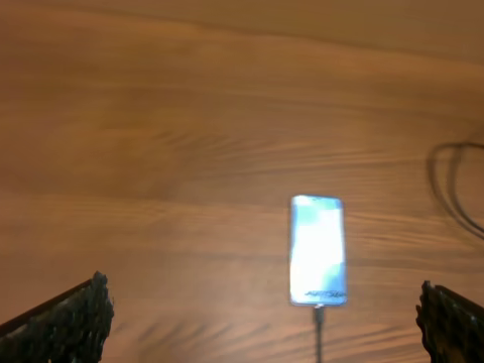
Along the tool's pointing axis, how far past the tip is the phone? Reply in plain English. The forward distance from the fingertips along the approach axis to the phone is 315 mm.
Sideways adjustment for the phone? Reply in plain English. The sideways correction needed to align the end effector with the phone is 72 mm right.
